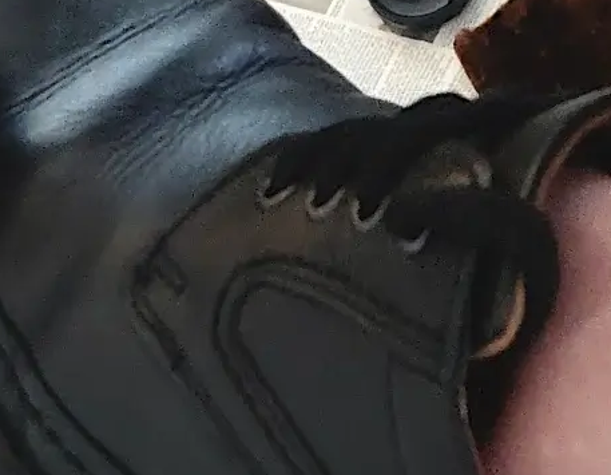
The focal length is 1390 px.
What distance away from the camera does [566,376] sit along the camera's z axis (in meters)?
0.44

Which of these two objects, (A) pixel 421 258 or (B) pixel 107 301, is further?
(B) pixel 107 301

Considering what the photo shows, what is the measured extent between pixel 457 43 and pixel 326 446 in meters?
0.30

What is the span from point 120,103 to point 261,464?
0.57 ft

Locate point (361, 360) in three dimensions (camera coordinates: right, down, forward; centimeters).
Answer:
(2, 4, 45)

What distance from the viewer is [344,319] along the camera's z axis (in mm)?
464

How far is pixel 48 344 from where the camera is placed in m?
0.55

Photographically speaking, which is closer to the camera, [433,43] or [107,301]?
[107,301]

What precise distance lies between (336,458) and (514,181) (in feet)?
0.36

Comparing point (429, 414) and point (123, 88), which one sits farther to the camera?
point (123, 88)

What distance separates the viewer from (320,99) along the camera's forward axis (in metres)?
0.58

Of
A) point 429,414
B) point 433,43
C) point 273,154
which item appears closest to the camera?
point 429,414

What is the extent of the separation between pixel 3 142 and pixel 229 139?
3.7 inches

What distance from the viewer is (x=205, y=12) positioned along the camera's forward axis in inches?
24.2

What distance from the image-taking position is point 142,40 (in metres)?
0.60

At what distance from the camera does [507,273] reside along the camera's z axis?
0.42 meters

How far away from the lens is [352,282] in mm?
465

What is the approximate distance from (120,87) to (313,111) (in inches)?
3.2

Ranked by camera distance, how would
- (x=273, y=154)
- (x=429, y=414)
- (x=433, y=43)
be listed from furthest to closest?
(x=433, y=43), (x=273, y=154), (x=429, y=414)

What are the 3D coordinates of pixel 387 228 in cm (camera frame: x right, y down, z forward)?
(3, 0, 46)

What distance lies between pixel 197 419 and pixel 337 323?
72 millimetres

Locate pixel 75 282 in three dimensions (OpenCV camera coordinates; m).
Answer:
(-0.09, 0.02, 0.54)

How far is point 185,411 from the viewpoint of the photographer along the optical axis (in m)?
0.51
